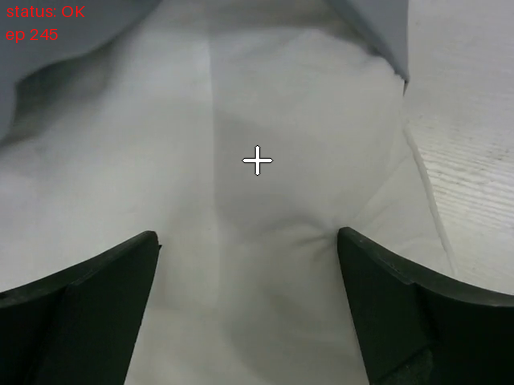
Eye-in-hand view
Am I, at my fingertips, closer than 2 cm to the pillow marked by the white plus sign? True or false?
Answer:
False.
